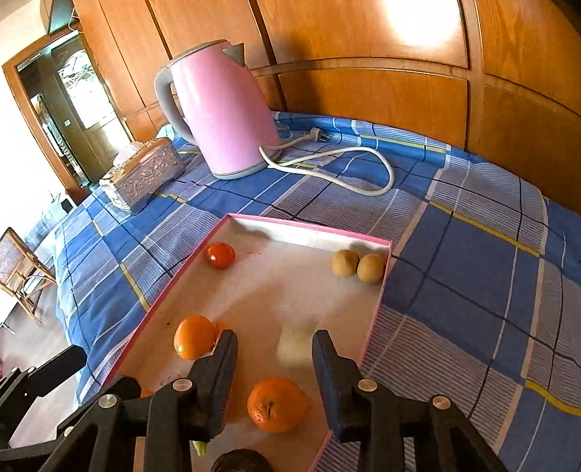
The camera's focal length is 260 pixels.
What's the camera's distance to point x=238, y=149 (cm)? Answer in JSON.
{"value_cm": 39.9}
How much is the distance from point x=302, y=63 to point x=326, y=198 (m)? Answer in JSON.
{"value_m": 0.302}
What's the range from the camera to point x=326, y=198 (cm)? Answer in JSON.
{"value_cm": 33.4}
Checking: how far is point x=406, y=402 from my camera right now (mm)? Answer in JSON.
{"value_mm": 67}
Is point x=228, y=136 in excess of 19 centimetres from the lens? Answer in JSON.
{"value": true}
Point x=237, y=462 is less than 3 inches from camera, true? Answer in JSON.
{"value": false}
